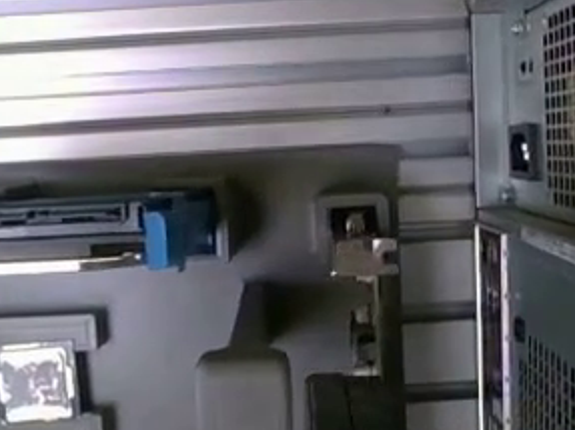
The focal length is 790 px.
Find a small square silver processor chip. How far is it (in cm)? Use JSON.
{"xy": [35, 371], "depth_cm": 36.4}
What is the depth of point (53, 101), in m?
0.38
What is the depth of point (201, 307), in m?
0.37
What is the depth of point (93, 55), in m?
0.38
